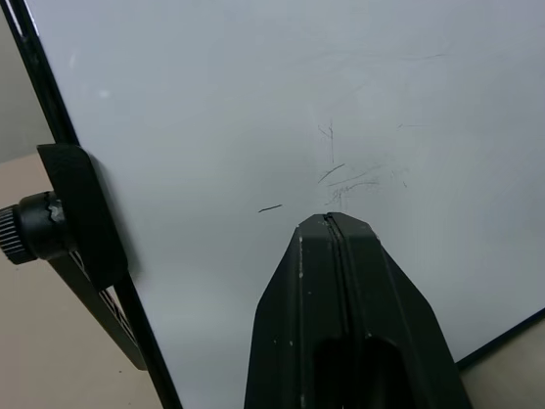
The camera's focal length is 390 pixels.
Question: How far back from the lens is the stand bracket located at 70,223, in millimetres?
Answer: 88

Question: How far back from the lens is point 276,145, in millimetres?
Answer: 106

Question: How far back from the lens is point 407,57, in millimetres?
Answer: 115

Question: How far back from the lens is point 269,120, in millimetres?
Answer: 104

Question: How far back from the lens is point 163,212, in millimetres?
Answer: 100

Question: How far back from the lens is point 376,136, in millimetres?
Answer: 116

